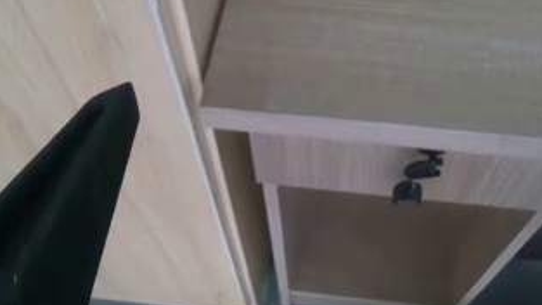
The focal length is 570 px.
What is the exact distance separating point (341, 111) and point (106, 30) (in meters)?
0.165

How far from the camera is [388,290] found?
3.040 feet

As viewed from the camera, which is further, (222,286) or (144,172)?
(222,286)

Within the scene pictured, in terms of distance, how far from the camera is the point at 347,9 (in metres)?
0.447

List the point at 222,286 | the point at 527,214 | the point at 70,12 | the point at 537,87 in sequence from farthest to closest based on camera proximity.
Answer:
the point at 222,286 > the point at 527,214 > the point at 537,87 > the point at 70,12

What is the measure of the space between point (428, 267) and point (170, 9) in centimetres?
72.3

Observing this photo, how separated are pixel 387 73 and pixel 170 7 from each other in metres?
0.162

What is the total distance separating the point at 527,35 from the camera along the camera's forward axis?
43.1 centimetres

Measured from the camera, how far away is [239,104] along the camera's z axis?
1.329 feet

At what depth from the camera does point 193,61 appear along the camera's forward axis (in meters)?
0.403

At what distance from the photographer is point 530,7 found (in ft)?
1.461

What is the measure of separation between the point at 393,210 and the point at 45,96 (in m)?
0.684

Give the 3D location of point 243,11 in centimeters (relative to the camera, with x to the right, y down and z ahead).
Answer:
(-2.2, -11.1, 45.0)

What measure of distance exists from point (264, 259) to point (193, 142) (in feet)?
1.604

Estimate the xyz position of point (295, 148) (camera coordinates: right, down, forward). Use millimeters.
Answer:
(20, -3, 465)

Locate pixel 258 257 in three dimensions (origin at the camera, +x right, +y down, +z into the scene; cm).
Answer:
(-1.8, 16.0, 88.2)

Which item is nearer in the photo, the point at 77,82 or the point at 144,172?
the point at 77,82

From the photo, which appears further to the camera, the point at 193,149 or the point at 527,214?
the point at 527,214

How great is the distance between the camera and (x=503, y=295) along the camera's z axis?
1032mm

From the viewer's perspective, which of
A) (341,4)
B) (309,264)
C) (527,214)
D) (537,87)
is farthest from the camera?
(309,264)

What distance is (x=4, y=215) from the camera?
93 mm

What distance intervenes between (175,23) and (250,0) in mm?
102

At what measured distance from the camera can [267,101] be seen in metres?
0.406
